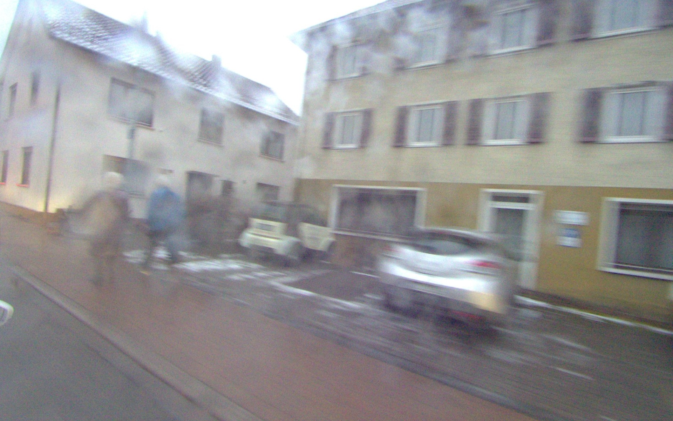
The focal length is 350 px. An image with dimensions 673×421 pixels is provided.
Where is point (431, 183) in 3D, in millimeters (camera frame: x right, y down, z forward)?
(2720, -1023, 10045)

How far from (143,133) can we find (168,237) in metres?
9.82

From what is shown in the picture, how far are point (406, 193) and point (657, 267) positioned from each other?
600 cm

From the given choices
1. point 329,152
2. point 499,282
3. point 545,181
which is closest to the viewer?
point 499,282

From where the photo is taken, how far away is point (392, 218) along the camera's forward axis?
10499 millimetres

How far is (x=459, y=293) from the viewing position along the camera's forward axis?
4415 millimetres

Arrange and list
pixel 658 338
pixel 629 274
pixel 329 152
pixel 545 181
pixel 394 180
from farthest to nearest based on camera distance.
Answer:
pixel 329 152 > pixel 394 180 > pixel 545 181 > pixel 629 274 > pixel 658 338

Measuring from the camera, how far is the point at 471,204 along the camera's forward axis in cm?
941

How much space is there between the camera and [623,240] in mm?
7989

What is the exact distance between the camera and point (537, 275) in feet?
27.9

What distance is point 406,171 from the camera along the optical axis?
1049cm

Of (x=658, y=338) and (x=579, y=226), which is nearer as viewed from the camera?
(x=658, y=338)

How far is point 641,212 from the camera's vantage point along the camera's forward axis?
763 centimetres

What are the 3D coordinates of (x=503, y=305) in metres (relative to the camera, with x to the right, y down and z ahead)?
(2.27, 1.13, 4.76)

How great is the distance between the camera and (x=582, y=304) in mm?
7730

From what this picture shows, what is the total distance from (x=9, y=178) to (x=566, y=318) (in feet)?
64.2

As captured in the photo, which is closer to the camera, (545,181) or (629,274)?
(629,274)

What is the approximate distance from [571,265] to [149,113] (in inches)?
602

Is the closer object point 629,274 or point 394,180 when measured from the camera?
point 629,274

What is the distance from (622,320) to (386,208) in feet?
21.4

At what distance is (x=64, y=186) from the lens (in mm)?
11920

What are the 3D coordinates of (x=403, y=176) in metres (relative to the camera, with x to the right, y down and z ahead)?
(2.00, -1.26, 10.56)

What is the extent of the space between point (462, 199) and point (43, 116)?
13875 millimetres
